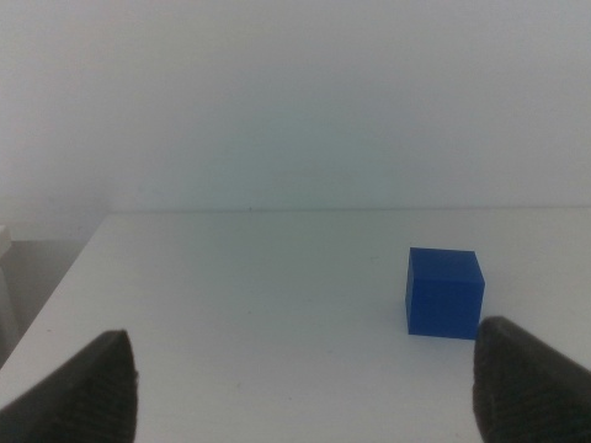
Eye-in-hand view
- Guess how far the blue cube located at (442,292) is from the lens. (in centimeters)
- 41.1cm
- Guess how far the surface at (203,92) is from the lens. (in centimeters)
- 59.2cm
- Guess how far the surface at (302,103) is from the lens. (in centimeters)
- 59.6cm
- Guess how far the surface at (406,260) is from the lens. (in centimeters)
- 54.3cm
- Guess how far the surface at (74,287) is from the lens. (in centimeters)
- 50.7cm
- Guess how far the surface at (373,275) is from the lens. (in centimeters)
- 51.7cm
